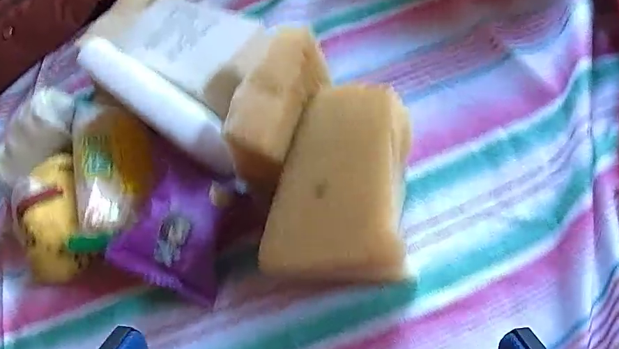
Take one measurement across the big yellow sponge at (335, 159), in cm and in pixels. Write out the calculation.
Physical span ≈ 8.1 cm
Edges: (331, 282), (338, 85)
Apparent span = √((338 - 331)² + (282 - 85)²) = 197 px
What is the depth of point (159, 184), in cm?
19.0
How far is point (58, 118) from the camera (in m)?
0.221
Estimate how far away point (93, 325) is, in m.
0.207
